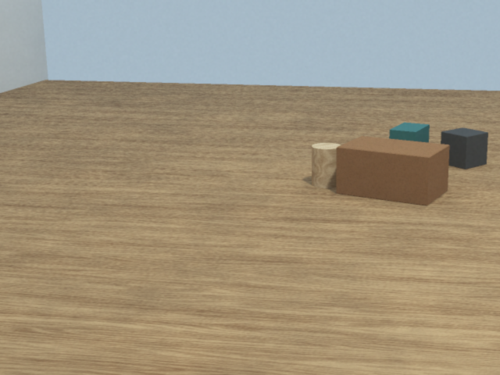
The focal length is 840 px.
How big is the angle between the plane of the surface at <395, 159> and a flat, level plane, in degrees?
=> 90 deg.
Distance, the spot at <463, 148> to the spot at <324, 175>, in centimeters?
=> 17.5 centimeters.
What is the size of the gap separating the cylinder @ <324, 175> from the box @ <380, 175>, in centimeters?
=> 1.0 centimeters.
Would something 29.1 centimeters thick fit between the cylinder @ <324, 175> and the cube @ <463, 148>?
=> No.
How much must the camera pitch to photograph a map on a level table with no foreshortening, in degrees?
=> 75 deg.
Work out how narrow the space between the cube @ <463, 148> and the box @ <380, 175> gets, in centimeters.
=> 9.5 centimeters.
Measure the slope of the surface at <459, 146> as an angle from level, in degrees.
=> 90 deg.
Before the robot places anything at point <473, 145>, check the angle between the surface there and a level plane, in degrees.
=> 90 deg.
